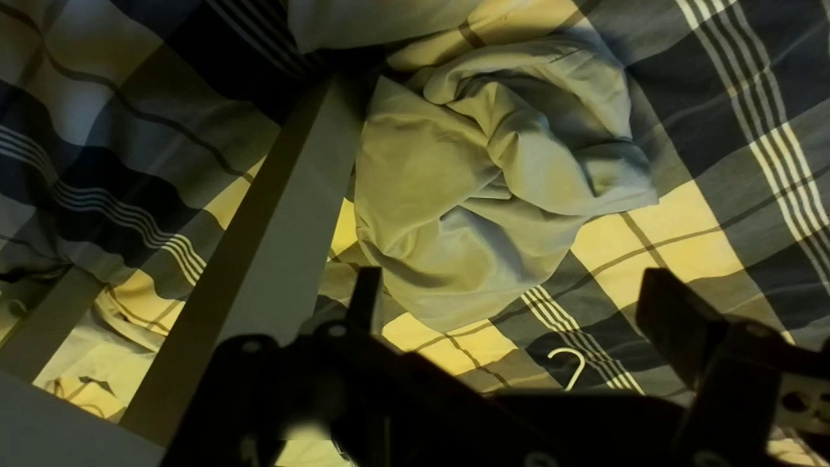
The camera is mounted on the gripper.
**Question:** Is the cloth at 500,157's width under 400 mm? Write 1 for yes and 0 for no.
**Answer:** 1

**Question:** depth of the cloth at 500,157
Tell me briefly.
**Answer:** 393 mm from the camera.

